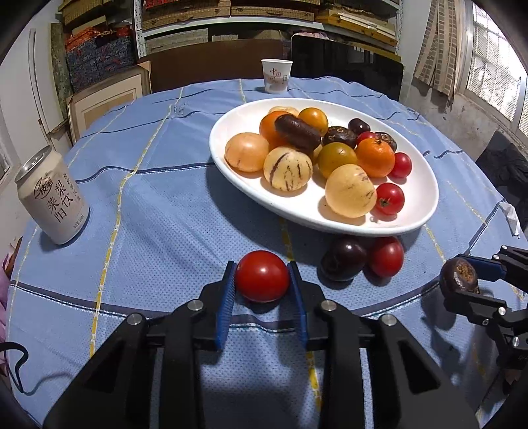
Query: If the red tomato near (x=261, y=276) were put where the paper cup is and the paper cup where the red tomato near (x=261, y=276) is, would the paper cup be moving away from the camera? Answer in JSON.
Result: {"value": "no"}
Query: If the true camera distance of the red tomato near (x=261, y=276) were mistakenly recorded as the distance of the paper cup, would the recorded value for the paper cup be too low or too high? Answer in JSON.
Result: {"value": "too low"}
